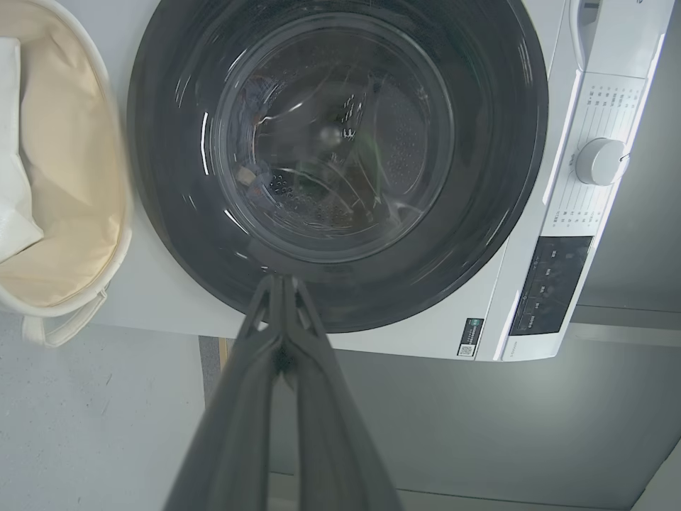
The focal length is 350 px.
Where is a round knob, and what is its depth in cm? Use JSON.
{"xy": [599, 160], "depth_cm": 37.9}
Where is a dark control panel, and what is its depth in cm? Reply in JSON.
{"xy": [548, 283], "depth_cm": 46.4}
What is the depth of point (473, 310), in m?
0.48
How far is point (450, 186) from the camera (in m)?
0.42
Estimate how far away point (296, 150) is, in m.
0.48
